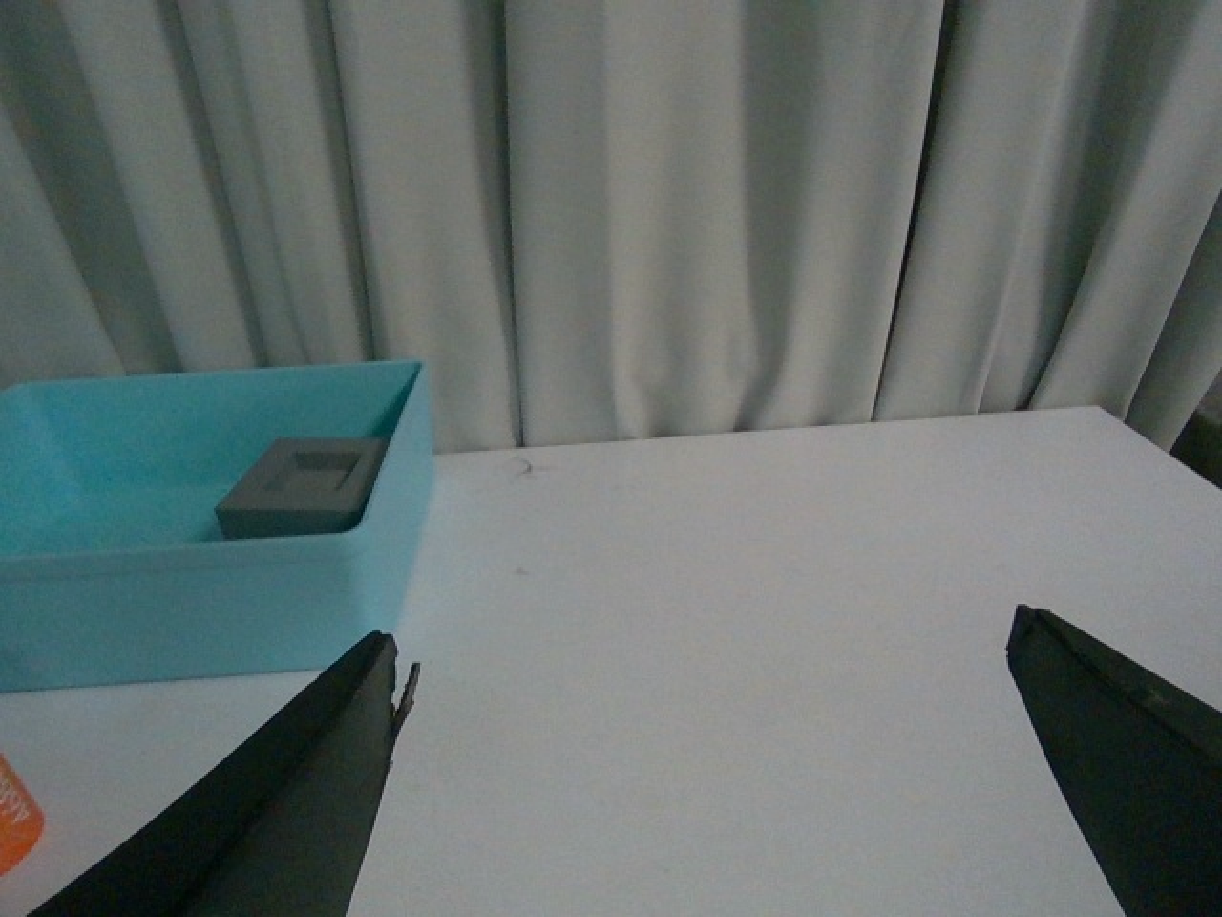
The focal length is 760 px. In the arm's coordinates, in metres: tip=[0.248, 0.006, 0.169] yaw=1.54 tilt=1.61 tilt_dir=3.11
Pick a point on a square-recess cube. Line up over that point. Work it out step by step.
Square-recess cube: pixel (302, 484)
Spot straight below the gripper: below the picture
Error right in the picture: about -0.216 m
Error up in the picture: about 0.352 m
Picture right, in the arm's axes = (cos(yaw), sin(yaw)) = (cos(1.54), sin(1.54)) = (0.031, 1.000)
Picture up, in the arm's axes = (-sin(yaw), cos(yaw)) = (-1.000, 0.031)
Move = error right * picture right + error up * picture up = -0.216 * (0.031, 1.000) + 0.352 * (-1.000, 0.031) = (-0.359, -0.205) m
Target = tip + move = (0.248, 0.006) + (-0.359, -0.205) = (-0.111, -0.199) m
Distance to move = sqrt((-0.359)^2 + (-0.205)^2) = 0.413 m
Lined up before the move (within 0.02 m)? 0.413 >= 0.02, so no
